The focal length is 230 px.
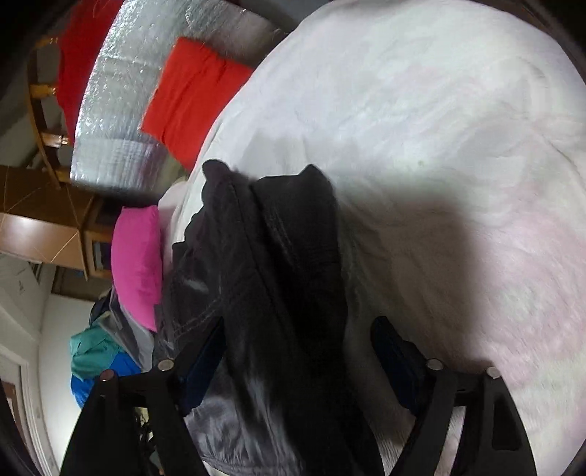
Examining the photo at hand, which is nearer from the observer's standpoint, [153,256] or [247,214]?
[247,214]

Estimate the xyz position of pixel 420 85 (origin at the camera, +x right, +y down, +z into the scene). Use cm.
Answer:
(7.6, -10.6, 9.2)

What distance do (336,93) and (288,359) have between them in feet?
0.632

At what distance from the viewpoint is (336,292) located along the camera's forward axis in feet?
0.398

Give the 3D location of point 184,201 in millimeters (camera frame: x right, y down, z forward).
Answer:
(-284, -143, 506)

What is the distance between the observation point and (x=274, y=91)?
0.802 ft

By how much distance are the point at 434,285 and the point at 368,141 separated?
0.093m

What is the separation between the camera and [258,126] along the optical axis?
25.3cm

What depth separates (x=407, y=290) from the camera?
3.81 inches

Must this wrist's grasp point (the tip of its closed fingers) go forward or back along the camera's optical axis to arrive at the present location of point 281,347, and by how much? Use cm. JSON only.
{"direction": "back", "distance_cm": 3.6}

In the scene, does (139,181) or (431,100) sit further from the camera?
(139,181)

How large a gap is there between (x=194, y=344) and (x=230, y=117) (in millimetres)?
447

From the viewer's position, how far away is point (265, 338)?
0.311 ft

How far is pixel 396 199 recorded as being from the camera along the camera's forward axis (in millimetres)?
107

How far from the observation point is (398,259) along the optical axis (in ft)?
0.338

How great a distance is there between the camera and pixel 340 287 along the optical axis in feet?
0.405

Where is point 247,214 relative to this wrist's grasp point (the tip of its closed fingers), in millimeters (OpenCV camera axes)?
(-34, -66, 16)

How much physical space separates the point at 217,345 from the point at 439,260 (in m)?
0.109

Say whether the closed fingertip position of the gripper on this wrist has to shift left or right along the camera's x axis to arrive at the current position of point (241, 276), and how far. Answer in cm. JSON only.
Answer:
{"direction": "left", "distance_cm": 3.1}

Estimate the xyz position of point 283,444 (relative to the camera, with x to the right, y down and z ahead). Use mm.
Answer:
(-5, 72, 64)

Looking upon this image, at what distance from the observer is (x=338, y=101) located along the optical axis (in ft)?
0.481

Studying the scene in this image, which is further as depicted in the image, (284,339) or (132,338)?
(132,338)

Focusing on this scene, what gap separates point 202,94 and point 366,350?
0.724 m

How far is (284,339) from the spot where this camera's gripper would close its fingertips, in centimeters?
3.4

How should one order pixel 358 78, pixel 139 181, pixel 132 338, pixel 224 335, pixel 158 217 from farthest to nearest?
1. pixel 139 181
2. pixel 132 338
3. pixel 158 217
4. pixel 358 78
5. pixel 224 335

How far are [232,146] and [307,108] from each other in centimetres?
18.0

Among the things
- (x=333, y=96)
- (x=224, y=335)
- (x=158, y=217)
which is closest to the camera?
(x=224, y=335)
